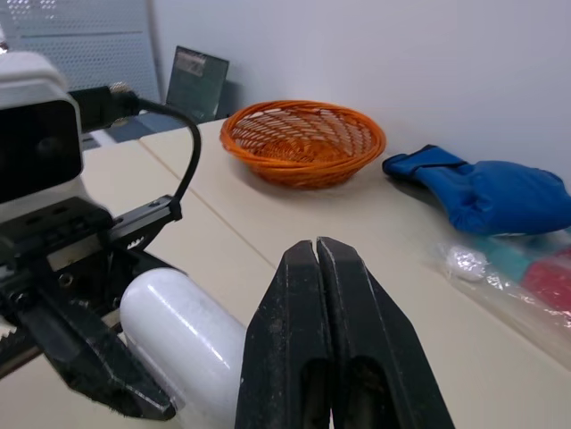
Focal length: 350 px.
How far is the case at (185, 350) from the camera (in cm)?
9.3
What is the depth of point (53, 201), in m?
0.164
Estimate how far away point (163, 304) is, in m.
0.098
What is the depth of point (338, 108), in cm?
69.4
